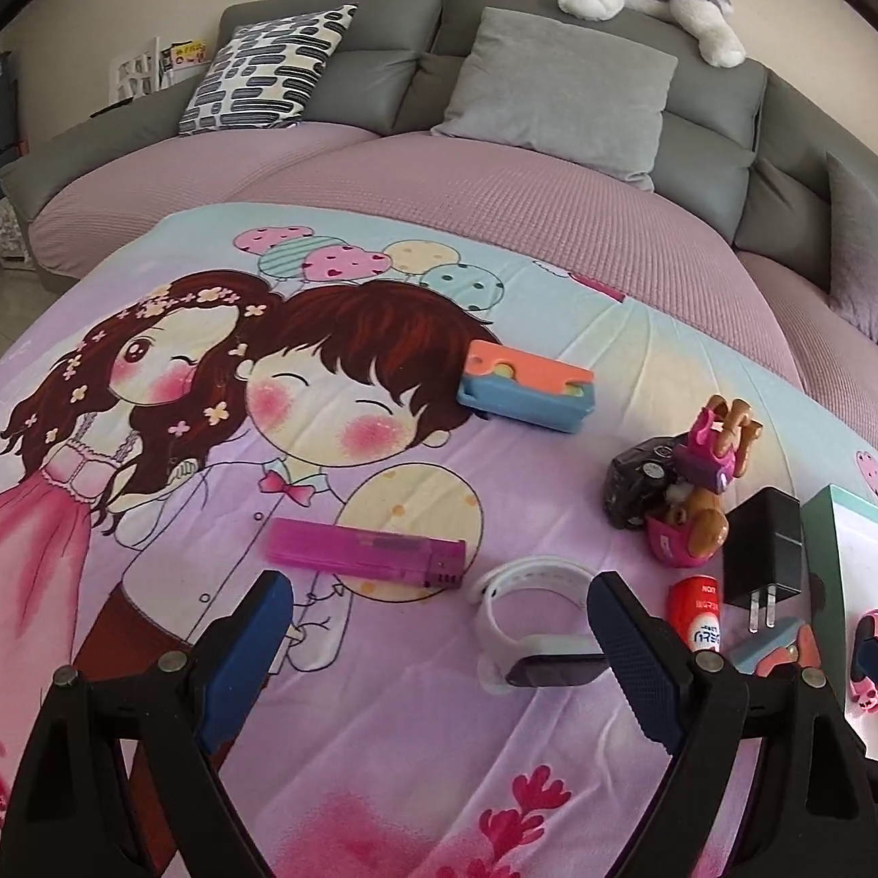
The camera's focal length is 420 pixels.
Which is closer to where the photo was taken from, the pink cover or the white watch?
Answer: The white watch.
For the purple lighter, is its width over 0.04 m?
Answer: No.
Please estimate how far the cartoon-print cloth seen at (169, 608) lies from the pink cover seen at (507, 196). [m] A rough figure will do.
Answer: 0.48 m.
